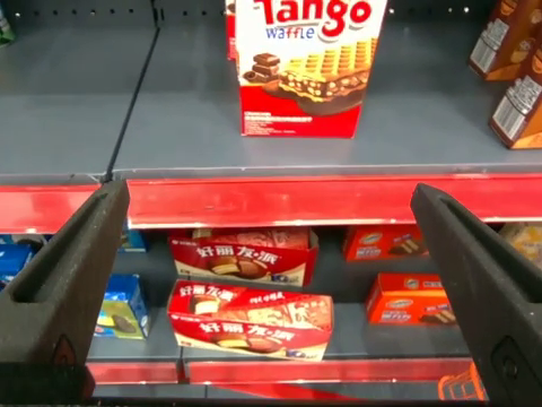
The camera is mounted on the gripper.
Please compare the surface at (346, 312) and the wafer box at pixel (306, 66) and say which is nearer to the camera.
The wafer box at pixel (306, 66).
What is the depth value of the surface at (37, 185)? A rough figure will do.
280 millimetres.
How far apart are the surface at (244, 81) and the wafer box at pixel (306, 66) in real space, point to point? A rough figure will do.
47 millimetres.
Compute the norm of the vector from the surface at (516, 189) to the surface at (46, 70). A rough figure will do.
463 millimetres.
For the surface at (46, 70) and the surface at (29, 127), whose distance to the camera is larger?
The surface at (46, 70).
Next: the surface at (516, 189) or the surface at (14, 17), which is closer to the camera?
The surface at (516, 189).
